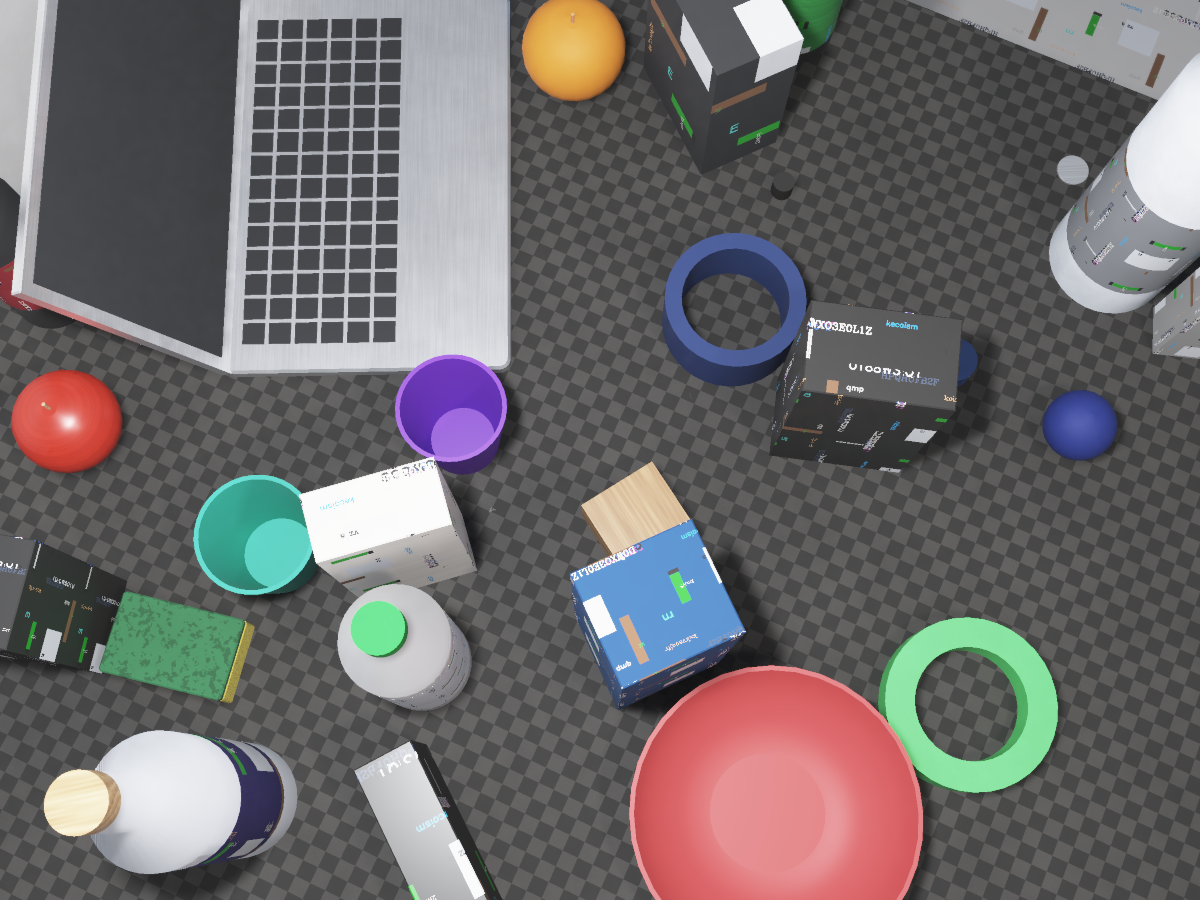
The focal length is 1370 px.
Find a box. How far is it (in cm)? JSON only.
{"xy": [655, 613], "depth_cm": 76.3}
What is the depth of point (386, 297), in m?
1.002
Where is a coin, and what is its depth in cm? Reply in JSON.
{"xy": [1072, 170], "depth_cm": 103.8}
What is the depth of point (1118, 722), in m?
0.940
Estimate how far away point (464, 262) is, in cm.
100.9
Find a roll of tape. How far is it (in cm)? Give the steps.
Location: (1023, 682)
Edge pixels: (927, 628), (1016, 781)
Size in the image = sqrt((1016 - 927)**2 + (781 - 628)**2) = 177 px
Physical size ~ 11.5 cm
Depth = focal length * physical size / size in the image = 1370 * 11.5 / 177 = 89.0 cm
